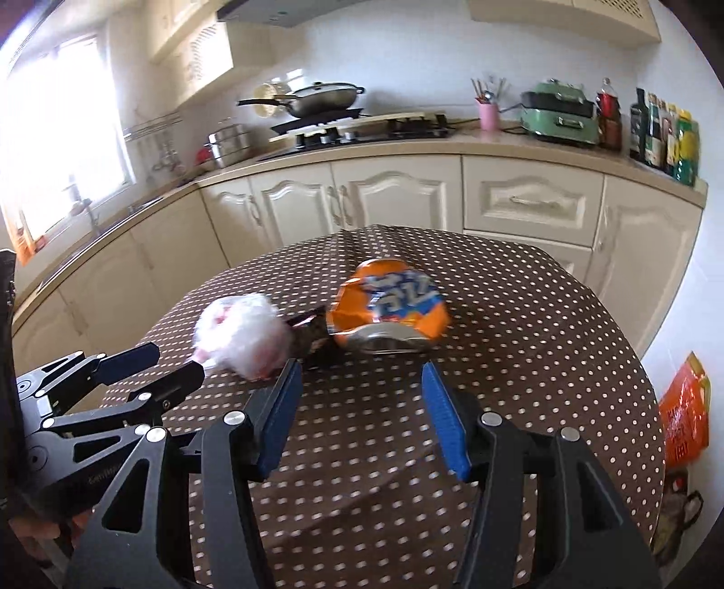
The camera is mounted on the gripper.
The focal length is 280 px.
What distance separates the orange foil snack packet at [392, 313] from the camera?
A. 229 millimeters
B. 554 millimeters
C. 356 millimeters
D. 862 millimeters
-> A.
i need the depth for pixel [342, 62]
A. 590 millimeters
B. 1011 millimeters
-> B.
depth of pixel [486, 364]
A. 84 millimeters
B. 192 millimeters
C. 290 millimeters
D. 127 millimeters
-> B.
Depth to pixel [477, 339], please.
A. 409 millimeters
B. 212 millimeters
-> B.
